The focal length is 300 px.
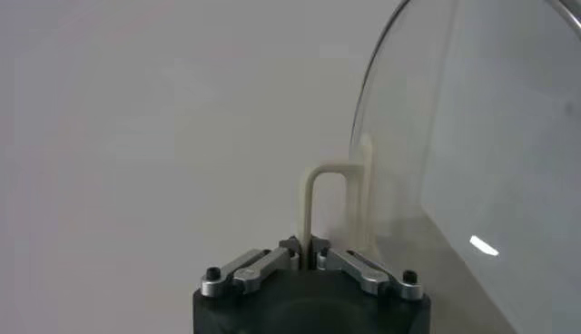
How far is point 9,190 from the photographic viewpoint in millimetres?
453
